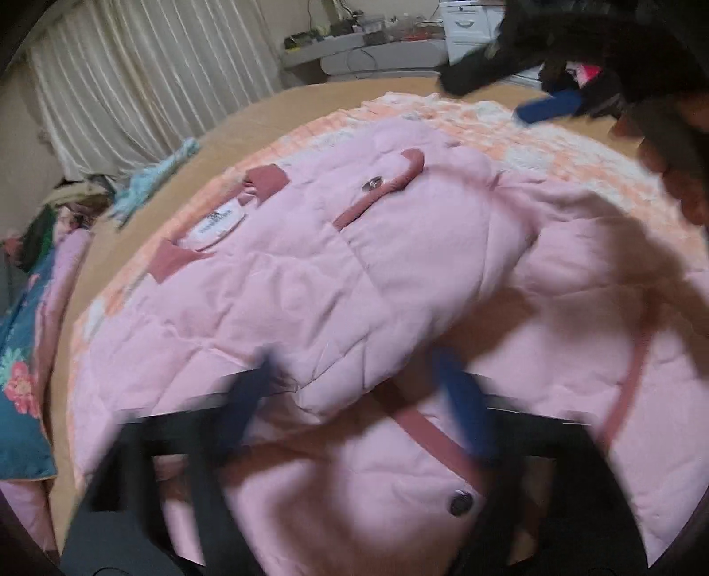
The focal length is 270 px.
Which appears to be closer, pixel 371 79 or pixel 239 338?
pixel 239 338

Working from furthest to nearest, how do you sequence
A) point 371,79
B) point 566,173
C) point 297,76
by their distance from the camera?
1. point 297,76
2. point 371,79
3. point 566,173

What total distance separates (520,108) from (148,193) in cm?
103.0

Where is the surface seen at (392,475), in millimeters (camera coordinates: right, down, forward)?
(19, 94, 108)

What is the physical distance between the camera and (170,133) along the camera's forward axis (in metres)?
1.768

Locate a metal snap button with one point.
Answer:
[371, 183]

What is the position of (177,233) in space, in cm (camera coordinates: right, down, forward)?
(-27.6, -7.7, 35.9)

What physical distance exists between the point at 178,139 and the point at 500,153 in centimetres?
263.1

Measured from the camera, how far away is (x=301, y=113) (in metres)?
0.698

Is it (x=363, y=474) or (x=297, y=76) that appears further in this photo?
(x=297, y=76)

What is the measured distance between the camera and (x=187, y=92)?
1.650m

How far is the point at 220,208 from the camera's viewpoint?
358 millimetres

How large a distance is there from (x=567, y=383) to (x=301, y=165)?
1.225 feet

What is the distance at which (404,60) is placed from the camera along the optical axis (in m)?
1.226

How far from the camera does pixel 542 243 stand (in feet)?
0.548

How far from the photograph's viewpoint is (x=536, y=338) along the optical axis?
12.9 centimetres

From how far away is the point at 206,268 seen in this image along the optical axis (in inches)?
6.76

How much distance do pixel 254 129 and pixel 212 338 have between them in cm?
86.5
